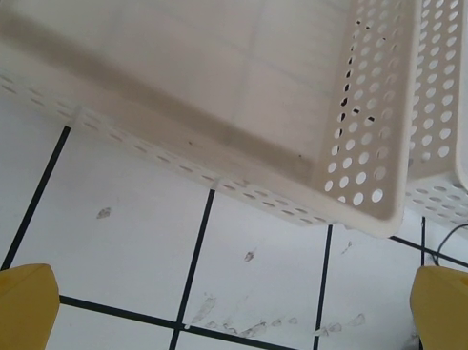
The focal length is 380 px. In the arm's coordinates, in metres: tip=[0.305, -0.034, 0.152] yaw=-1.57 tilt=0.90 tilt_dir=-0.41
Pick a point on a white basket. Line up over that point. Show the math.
White basket: pixel (237, 48)
Going straight down, the gripper lands at: (121, 282)
Offset right in the picture ≈ 0.071 m
Offset up in the picture ≈ 0.172 m
Picture right, in the arm's axes = (cos(yaw), sin(yaw)) = (cos(-1.57), sin(-1.57)) = (0.001, -1.000)
Picture up, in the arm's axes = (-sin(yaw), cos(yaw)) = (1.000, 0.001)
Move = offset right * picture right + offset up * picture up = 0.071 * (0.001, -1.000) + 0.172 * (1.000, 0.001) = (0.172, -0.071) m
Goal = tip + move = (0.305, -0.034) + (0.172, -0.071) = (0.477, -0.105) m
Distance to move = sqrt(0.172^2 + (-0.071)^2) = 0.186 m
Lined up before moving (within 0.02 m)? 0.186 >= 0.02, so no
